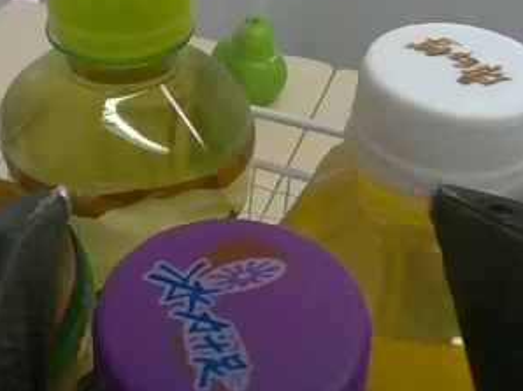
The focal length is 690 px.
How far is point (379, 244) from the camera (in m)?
0.125
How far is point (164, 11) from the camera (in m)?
0.131
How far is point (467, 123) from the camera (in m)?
0.108
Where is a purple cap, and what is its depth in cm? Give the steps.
Position in the image: (234, 325)
Endpoints: (97, 370), (365, 370)
Size in the image = 365 - 97 = 268 px
Real size: about 2.9 cm
Depth = focal length * real size / size in the image = 690 * 2.9 / 268 = 7.5 cm
